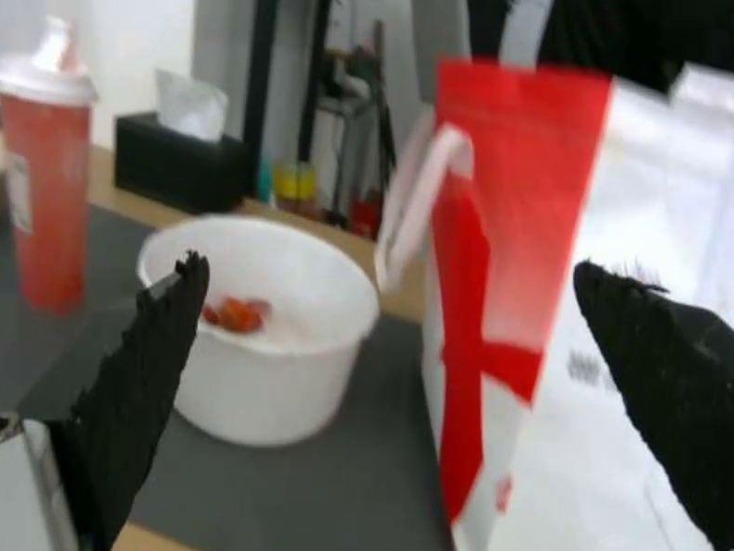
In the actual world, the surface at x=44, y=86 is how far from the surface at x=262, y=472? About 33.6 centimeters.
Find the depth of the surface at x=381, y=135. About 276.6 centimeters.
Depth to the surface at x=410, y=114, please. About 301.8 centimeters.
